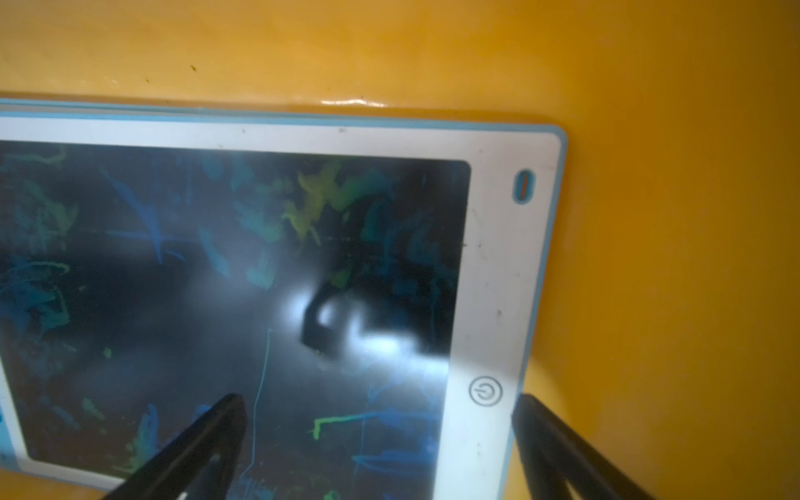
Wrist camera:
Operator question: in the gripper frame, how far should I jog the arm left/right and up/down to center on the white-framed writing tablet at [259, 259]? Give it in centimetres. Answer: Left by 5.1 cm, up by 3.4 cm.
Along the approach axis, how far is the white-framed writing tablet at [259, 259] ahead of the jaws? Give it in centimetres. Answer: About 3.6 cm.
